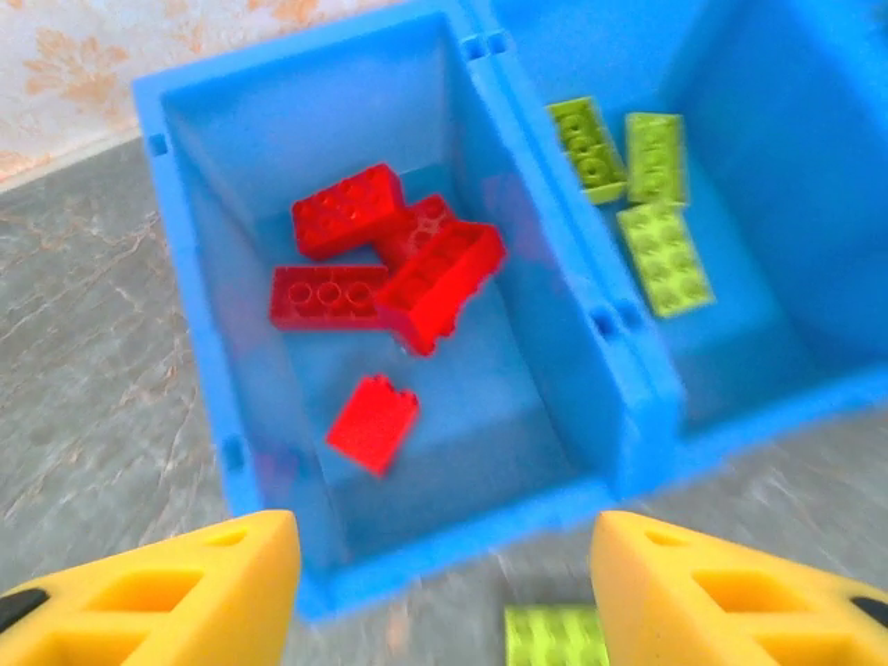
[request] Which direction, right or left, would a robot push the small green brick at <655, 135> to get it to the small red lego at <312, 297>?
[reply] left
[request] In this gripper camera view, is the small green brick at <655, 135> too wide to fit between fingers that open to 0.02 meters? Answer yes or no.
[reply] yes
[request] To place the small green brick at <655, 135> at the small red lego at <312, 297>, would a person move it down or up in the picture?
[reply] down
